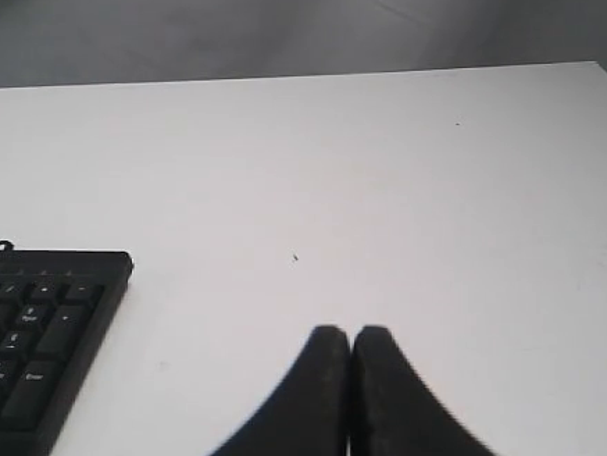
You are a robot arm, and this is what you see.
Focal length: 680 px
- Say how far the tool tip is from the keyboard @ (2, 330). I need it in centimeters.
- 29.1 centimetres.
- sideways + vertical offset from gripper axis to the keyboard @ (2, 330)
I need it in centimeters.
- Left by 17.2 centimetres, down by 10.2 centimetres.
